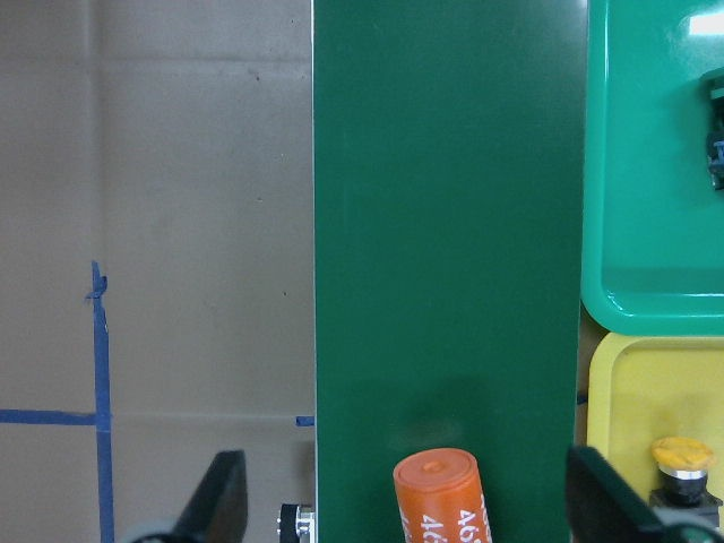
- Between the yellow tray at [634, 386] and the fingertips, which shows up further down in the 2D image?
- the fingertips
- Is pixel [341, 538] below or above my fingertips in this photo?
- below
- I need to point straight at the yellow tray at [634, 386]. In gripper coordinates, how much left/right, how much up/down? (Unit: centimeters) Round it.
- 18 centimeters to the right; 4 centimeters down
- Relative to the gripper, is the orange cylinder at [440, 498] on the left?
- no
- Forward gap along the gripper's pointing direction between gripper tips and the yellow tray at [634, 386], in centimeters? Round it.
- 20 centimeters
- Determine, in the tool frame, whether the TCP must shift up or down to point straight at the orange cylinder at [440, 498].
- down
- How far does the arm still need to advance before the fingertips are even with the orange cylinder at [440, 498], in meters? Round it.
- 0.09 meters
